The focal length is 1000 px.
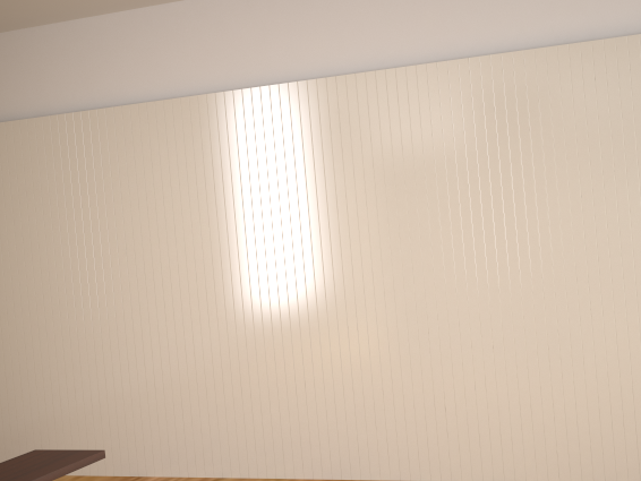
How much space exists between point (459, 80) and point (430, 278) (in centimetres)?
92

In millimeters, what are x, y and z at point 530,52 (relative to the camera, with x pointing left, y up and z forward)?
(-935, 837, 4386)

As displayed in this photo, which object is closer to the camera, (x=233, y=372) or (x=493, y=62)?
(x=493, y=62)

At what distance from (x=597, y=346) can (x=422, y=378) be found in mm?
835

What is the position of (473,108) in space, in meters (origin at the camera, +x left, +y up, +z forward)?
(-0.70, 0.60, 4.51)

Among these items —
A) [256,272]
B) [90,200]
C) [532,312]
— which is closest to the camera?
[532,312]

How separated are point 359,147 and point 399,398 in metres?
1.21

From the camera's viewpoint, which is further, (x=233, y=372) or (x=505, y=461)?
(x=233, y=372)

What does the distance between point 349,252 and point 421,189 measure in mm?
477

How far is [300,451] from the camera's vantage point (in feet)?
16.3

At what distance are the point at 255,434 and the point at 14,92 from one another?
91.6 inches

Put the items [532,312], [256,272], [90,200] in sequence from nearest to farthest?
[532,312] < [256,272] < [90,200]

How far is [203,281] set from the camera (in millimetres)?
5153

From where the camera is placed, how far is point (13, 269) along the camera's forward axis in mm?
5647

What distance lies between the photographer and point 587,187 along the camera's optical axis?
4.32 meters

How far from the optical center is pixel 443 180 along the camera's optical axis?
4.59 metres

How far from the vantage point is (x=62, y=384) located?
5.55 metres

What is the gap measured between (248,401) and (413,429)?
881mm

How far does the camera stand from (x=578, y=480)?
14.5 ft

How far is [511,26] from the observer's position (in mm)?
4486

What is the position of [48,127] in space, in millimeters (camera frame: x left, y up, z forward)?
(1458, 610, 5492)

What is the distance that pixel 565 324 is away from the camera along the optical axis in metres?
4.39

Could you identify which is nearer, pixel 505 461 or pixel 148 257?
pixel 505 461
